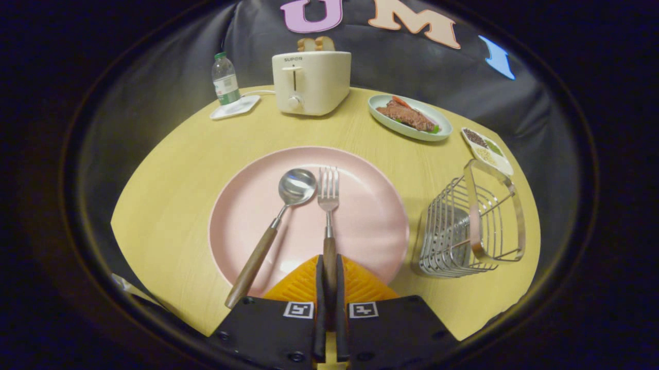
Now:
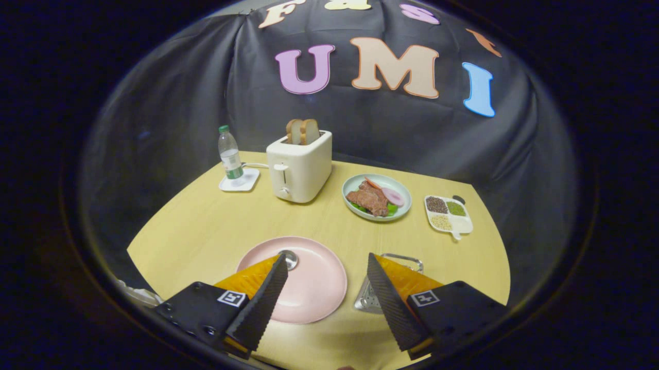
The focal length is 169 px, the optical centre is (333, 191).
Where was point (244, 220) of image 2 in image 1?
[237, 141]
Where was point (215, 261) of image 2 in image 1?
[192, 200]
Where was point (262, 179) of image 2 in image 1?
[264, 102]
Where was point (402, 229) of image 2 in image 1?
[448, 153]
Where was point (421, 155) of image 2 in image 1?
[446, 93]
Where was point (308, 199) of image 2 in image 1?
[325, 111]
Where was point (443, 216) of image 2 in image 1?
[485, 150]
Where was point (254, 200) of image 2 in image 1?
[253, 121]
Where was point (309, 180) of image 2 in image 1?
[328, 86]
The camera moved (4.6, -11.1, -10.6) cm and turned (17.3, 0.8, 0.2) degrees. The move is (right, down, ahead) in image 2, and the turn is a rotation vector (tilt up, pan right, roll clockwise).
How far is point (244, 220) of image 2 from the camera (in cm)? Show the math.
In image 1: (237, 141)
Lens distortion: too large to triangulate
Estimated depth ≈ 40.0 cm
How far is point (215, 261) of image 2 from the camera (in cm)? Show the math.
In image 1: (192, 200)
Lens distortion: too large to triangulate
Estimated depth ≈ 28.8 cm
